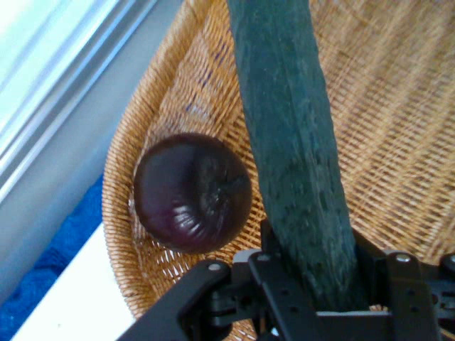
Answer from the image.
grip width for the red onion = 7.7 cm
